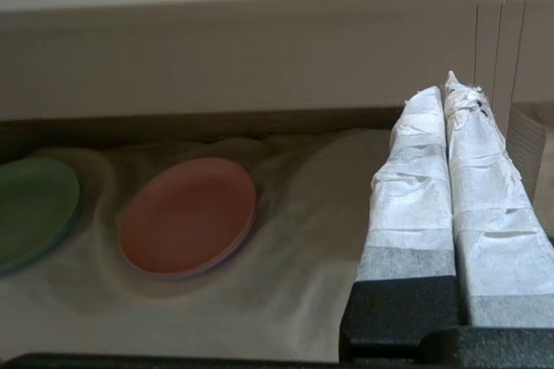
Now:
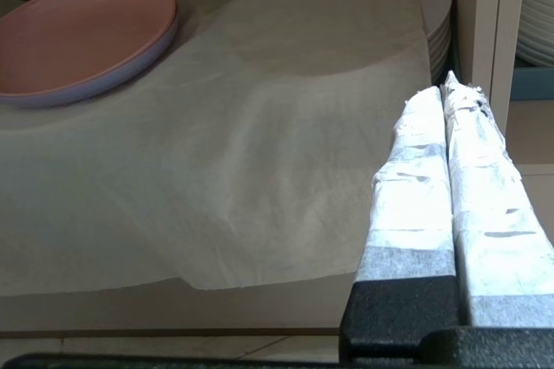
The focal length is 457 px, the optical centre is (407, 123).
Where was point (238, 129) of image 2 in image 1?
[307, 293]
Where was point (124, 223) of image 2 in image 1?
[225, 347]
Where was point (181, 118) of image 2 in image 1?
[269, 286]
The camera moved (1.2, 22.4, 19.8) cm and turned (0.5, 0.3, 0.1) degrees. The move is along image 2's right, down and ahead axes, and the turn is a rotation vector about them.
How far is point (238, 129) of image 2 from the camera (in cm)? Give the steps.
Match in image 1: (307, 293)
Lens distortion: small
Corrected for the turn = (307, 293) rotated by (-0.5, -0.3, -0.1) degrees = (304, 298)
Shift in y = 298 - 129 = 169 px
Pixels from centre = 298 - 123 = 175 px
Depth = (focal length * move down - pixels from centre * move ahead) / shift = (457 * 22.4 - 175 * 19.8) / 169 = (10236.8 - 3465) / 169 = 6771.8 / 169 = 40.1 cm
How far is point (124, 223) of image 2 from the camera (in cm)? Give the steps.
Match in image 1: (225, 347)
Lens distortion: small
Corrected for the turn = (225, 347) rotated by (-0.5, -0.3, -0.1) degrees = (222, 353)
Shift in y = 353 - 223 = 130 px
Pixels from centre = 353 - 123 = 230 px
Depth = (focal length * move down - pixels from centre * move ahead) / shift = (457 * 22.4 - 230 * 19.8) / 130 = (10236.8 - 4554) / 130 = 5682.8 / 130 = 43.7 cm
